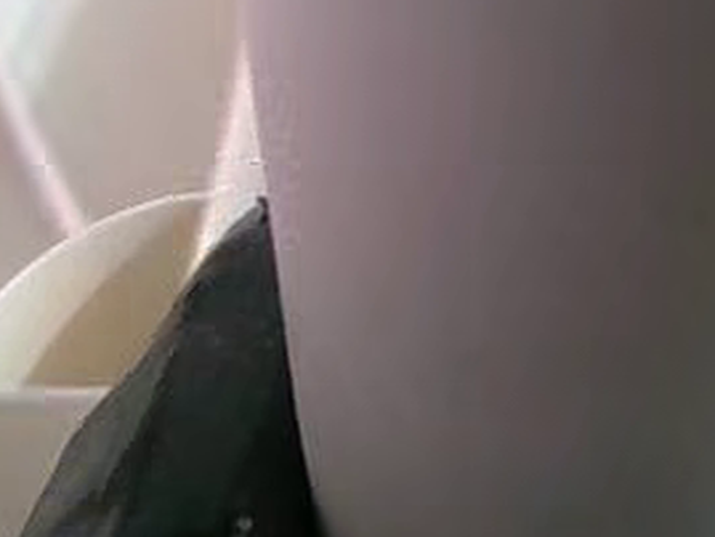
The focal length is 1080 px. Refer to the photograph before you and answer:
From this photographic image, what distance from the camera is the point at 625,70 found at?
0.05 meters

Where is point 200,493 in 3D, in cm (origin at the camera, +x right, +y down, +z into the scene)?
(-0.8, 1.2, 6.0)

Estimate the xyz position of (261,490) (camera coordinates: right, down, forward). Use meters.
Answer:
(-0.005, 0.012, 0.062)

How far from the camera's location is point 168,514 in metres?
0.06

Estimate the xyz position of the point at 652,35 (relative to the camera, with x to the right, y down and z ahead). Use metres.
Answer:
(0.014, -0.011, 0.047)

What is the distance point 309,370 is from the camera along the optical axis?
61 millimetres

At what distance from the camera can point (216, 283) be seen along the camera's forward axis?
0.07m

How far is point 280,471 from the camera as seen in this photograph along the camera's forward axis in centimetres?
6.3

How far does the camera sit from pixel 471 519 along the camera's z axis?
5.6 centimetres

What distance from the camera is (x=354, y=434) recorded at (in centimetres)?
5.9

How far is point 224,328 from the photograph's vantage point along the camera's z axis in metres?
0.07

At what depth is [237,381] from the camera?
6.5 centimetres
